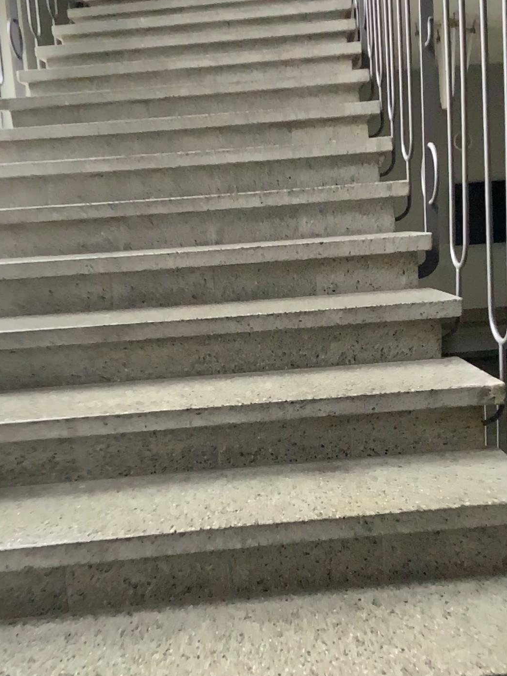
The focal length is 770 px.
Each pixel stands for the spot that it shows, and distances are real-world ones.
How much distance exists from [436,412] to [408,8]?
4.51 feet

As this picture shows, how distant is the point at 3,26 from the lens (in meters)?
4.37

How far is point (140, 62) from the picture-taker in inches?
148

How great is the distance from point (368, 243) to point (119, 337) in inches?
31.4

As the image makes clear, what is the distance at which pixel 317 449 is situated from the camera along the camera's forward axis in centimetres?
176

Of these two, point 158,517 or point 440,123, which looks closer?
point 158,517

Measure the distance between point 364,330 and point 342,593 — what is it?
750 millimetres

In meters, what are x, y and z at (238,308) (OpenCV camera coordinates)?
(-0.04, -0.08, 2.01)

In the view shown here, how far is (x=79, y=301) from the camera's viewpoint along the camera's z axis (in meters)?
2.27

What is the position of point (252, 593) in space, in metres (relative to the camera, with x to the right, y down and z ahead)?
(0.00, 0.50, 1.48)

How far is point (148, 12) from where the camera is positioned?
14.5 ft

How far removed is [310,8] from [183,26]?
0.69 meters

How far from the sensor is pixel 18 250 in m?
2.48

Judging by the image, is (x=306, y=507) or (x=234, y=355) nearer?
(x=306, y=507)

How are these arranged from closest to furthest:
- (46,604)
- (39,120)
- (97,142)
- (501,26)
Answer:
(46,604), (501,26), (97,142), (39,120)

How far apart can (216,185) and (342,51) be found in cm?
140

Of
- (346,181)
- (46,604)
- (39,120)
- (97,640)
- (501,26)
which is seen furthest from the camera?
(39,120)

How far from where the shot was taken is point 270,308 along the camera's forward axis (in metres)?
1.99

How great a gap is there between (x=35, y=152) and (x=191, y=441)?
1.70 metres

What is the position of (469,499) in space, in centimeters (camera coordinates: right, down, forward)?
(42, 31, 147)

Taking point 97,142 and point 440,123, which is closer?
point 440,123

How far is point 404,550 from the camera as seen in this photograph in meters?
1.49

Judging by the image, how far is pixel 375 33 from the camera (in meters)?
2.91
